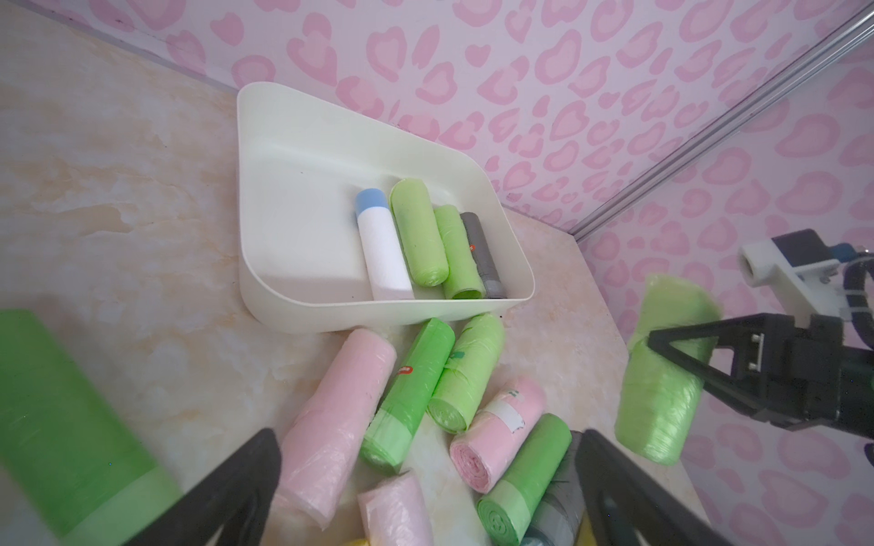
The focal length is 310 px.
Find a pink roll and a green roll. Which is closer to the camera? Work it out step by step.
Pink roll: at (326, 435), depth ≈ 22.4 cm
Green roll: at (505, 508), depth ≈ 27.8 cm
Depths: 22.4 < 27.8
Closer to the camera: pink roll
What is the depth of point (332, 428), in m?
0.229
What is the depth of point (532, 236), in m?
0.670
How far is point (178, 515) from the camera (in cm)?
6.3
